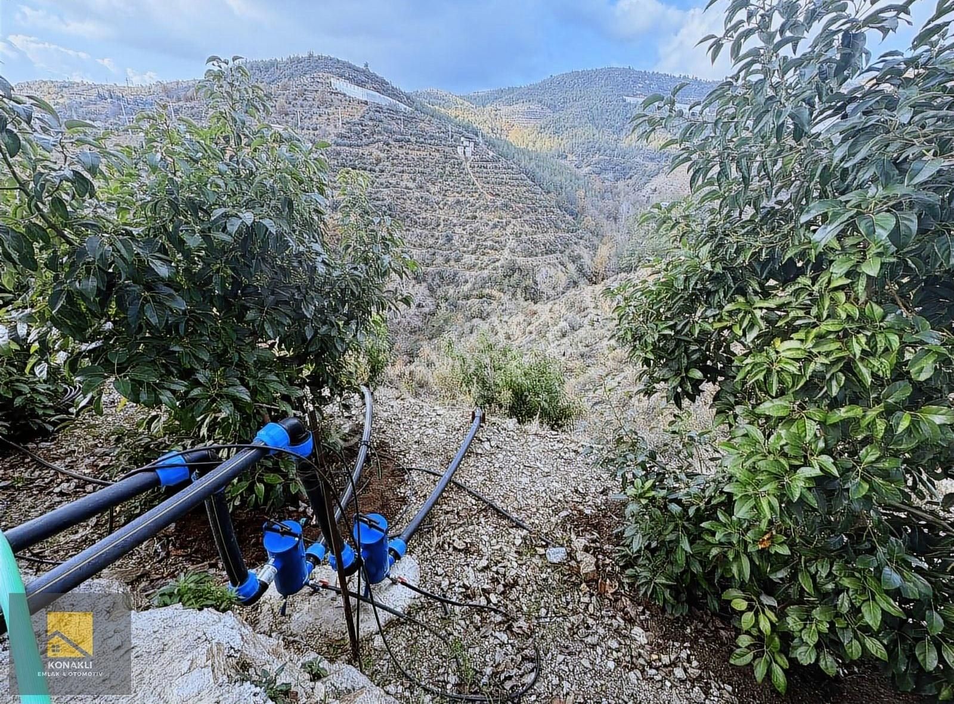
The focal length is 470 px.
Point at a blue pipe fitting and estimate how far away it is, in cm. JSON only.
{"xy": [286, 555], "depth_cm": 183.0}
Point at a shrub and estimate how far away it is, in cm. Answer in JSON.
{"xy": [511, 382], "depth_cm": 478.6}
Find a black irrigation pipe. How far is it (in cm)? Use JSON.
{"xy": [149, 523], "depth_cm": 117.9}
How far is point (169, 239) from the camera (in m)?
1.998
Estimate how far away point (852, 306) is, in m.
1.554
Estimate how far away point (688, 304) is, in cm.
215.8
